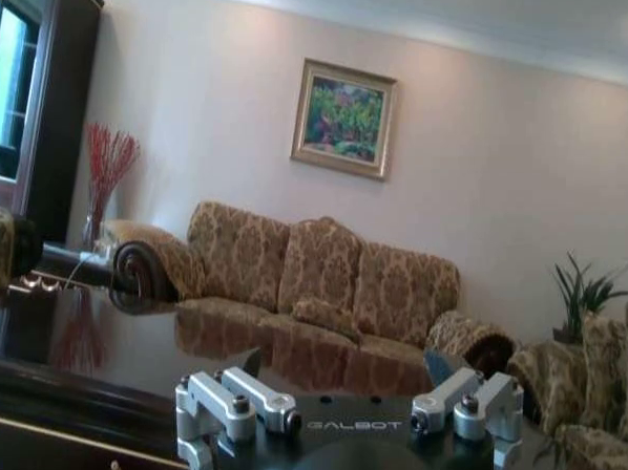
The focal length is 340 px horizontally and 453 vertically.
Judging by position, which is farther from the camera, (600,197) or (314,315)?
(600,197)

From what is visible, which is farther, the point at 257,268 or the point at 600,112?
the point at 600,112

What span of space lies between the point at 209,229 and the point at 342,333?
1197 mm

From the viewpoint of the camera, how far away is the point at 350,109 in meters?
2.889

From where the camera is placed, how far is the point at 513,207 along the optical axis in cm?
279.0

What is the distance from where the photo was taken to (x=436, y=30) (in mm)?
2905

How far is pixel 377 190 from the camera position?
2.857 meters

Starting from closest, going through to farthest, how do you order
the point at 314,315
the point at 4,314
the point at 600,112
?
the point at 4,314 < the point at 314,315 < the point at 600,112

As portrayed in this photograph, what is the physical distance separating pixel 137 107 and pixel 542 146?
3460mm

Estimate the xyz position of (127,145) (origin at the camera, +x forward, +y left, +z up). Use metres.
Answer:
(2.919, 1.561, 0.564)

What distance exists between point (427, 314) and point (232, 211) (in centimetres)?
155.3

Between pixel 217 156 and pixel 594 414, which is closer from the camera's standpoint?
pixel 594 414

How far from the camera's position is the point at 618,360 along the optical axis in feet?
4.640

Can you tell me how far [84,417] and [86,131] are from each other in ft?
9.440

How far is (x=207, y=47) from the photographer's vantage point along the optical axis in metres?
2.998

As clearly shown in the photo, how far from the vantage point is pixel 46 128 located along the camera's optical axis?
265.5cm

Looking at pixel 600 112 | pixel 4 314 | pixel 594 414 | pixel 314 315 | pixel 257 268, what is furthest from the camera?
pixel 600 112

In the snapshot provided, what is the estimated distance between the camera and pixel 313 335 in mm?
1853

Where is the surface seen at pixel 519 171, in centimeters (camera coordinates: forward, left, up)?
(280.6, -172.4, 40.1)

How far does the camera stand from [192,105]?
297.4cm

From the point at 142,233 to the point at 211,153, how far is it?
79.6cm

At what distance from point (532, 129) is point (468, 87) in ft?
1.970

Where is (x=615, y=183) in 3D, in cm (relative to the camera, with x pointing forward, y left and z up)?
(276.8, -253.2, 32.6)
